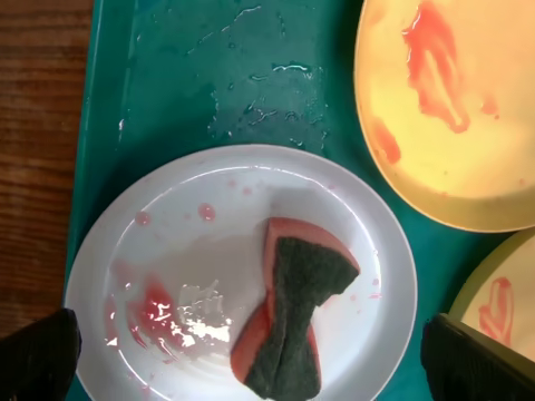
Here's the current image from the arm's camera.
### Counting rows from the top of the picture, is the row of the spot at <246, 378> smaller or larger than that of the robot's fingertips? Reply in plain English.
The row number is larger for the spot at <246, 378>.

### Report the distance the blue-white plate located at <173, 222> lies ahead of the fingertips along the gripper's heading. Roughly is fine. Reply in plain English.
I'd say 10cm.

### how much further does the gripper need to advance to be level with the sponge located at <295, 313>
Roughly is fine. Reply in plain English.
7cm ahead.

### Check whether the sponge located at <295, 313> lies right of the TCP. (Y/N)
Y

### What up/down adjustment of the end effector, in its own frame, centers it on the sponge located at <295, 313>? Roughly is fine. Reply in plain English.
In the gripper's frame, the vertical correction needed to align with the sponge located at <295, 313> is 6cm down.

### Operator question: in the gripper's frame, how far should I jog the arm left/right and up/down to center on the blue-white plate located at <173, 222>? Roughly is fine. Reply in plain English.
It's 4cm left and 2cm down in the gripper's frame.

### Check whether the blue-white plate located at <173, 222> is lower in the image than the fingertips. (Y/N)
N.

